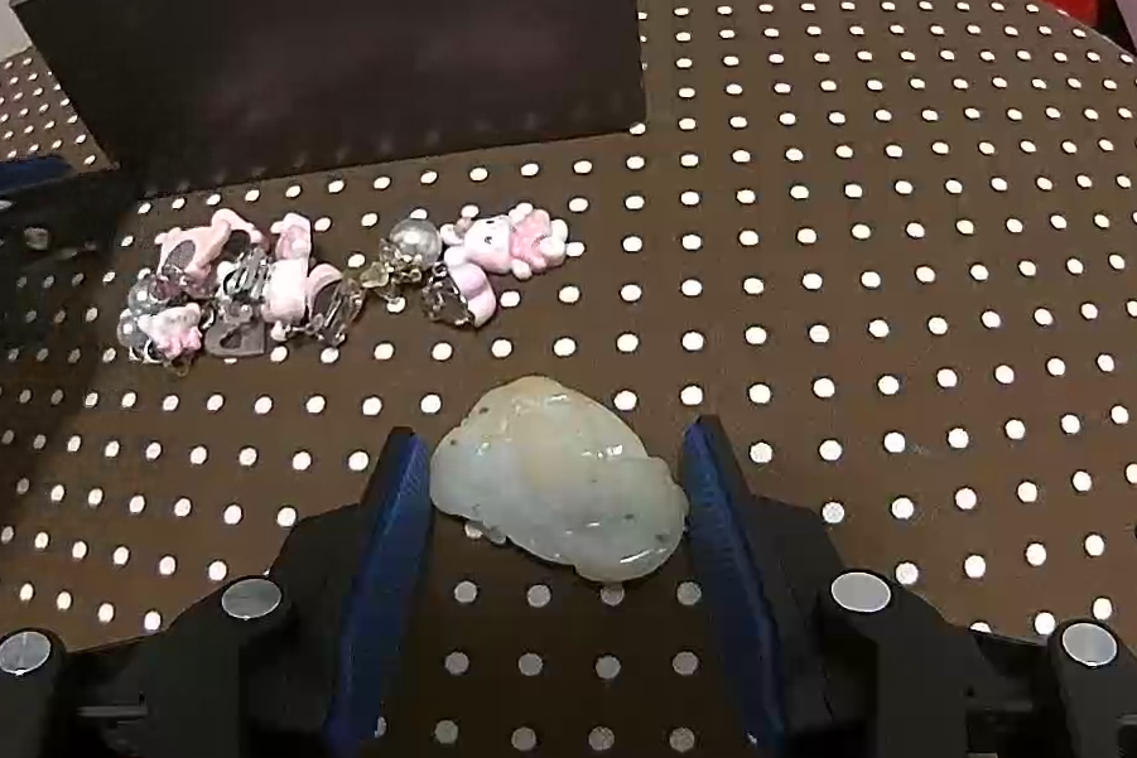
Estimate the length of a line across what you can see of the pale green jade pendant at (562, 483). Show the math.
Real span ≈ 2.7 cm
Endpoints: (528, 553), (602, 405)
Apparent span = √((602 - 528)² + (553 - 405)²) = 165 px
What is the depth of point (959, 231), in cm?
15.0
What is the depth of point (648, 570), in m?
0.114
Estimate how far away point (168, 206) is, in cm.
19.2
